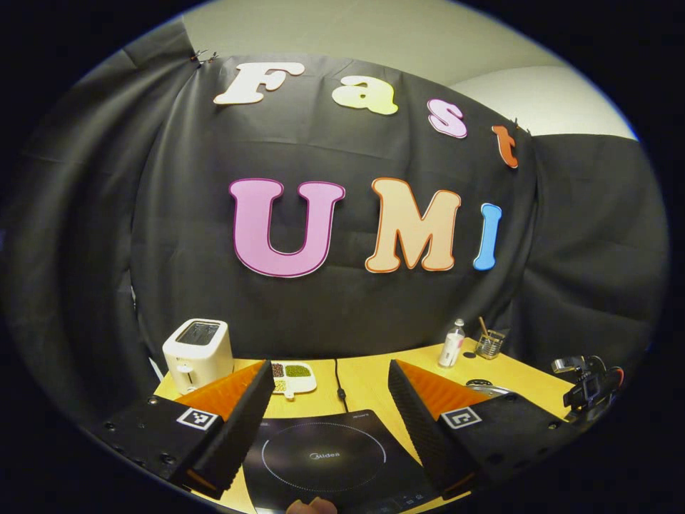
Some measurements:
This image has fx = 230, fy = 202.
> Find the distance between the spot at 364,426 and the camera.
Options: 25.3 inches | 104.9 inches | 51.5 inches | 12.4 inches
12.4 inches
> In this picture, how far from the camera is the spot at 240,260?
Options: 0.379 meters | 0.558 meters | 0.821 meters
0.558 meters
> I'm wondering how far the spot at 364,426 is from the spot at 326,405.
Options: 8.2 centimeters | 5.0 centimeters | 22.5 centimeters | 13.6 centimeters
13.6 centimeters
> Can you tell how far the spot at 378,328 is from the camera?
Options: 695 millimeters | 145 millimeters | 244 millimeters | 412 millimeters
695 millimeters
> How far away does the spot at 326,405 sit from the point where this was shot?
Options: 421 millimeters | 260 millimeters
421 millimeters
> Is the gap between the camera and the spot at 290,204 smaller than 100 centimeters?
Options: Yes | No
Yes
